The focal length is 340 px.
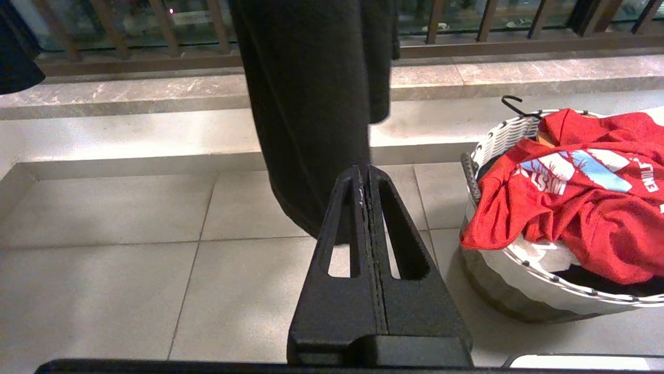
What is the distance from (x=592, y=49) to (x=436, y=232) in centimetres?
59.5

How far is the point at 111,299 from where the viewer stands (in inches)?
29.60

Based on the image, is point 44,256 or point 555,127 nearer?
point 555,127

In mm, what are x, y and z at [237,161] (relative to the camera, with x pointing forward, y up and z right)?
(958, 75, -272)

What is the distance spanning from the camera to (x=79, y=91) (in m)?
0.832

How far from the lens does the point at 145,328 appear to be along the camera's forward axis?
2.334 ft

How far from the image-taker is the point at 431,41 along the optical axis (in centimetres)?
83.4

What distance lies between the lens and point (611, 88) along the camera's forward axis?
0.821m

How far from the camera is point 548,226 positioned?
0.465 meters

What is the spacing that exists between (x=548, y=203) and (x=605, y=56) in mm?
636

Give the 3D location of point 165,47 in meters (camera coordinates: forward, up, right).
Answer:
(0.847, 0.351, -0.422)

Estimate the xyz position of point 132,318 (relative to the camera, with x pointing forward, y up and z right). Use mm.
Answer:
(725, -282, -435)

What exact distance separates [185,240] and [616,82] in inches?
43.88

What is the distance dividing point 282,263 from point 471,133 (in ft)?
2.020

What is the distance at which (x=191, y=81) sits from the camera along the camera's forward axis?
0.836m

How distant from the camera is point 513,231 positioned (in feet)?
1.407

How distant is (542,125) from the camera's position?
593 mm

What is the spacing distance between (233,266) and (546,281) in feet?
2.054

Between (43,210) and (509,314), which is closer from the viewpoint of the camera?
(509,314)

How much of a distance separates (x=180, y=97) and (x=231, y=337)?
0.553 m

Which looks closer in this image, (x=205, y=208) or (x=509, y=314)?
(x=509, y=314)
